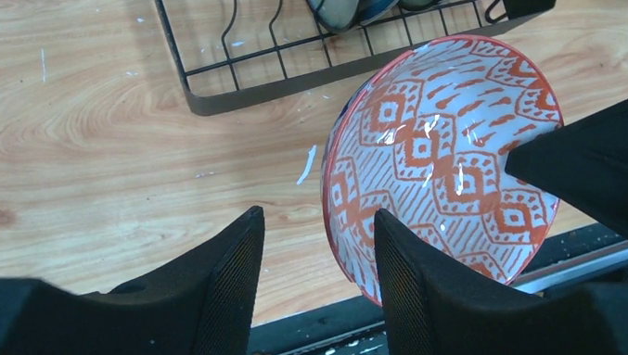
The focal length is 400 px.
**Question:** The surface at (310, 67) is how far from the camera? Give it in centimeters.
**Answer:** Looks like 31.8 cm.

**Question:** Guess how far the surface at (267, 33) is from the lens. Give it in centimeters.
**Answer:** 30.9 cm, roughly.

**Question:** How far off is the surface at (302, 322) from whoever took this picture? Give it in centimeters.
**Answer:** 31.3 cm.

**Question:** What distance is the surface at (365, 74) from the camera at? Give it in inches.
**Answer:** Depth: 12.9 in.

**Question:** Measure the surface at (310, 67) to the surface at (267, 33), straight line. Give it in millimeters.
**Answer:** Estimated: 42 mm.

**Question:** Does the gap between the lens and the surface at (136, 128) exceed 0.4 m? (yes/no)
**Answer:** no

